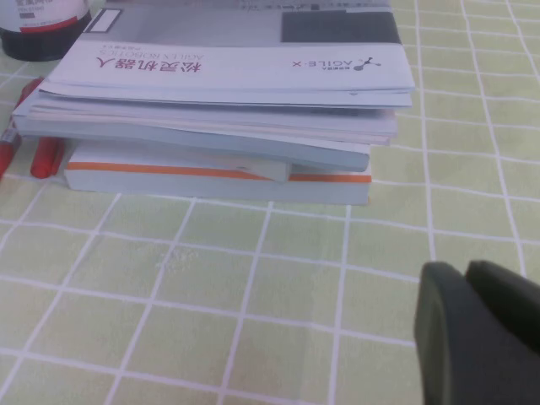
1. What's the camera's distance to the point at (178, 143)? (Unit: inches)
12 in
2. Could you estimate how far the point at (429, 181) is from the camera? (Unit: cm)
33 cm
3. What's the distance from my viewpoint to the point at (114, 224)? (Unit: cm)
30 cm
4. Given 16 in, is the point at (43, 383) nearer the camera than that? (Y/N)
Y
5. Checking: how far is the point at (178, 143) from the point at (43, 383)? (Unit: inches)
6 in
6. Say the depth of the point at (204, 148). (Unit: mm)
296 mm
